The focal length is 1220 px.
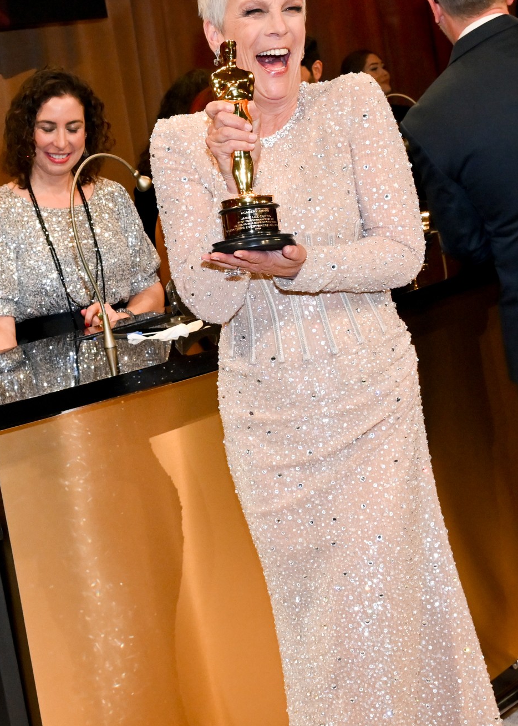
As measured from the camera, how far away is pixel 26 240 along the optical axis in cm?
395

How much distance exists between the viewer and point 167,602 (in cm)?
263

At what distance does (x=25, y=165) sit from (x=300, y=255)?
2.30 metres

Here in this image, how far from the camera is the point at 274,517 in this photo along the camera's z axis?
7.22ft

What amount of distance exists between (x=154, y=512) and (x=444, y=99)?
1.11 meters

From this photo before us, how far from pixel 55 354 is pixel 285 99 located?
117 cm

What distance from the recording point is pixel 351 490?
2170 millimetres

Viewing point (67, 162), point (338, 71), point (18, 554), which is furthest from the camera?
point (338, 71)

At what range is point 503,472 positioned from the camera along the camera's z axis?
338 cm

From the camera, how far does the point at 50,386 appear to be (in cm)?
257

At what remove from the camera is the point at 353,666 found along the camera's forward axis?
86.0 inches

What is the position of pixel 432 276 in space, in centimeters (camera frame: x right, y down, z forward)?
(46, -23, 325)

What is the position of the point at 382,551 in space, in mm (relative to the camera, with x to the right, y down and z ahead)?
(221, 339, 2169)

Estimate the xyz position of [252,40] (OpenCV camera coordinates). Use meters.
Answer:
(-0.01, -0.55, 2.12)

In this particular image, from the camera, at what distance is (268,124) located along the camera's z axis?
2210mm

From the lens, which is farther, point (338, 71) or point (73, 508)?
point (338, 71)

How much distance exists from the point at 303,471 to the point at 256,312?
0.30m

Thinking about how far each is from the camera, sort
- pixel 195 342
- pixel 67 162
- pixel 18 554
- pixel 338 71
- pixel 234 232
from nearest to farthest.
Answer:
pixel 234 232 < pixel 18 554 < pixel 195 342 < pixel 67 162 < pixel 338 71

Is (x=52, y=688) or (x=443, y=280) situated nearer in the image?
(x=52, y=688)

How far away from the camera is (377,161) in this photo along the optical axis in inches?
85.1

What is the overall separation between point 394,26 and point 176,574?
5.40m

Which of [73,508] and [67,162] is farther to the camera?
[67,162]

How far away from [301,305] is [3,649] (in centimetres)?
94
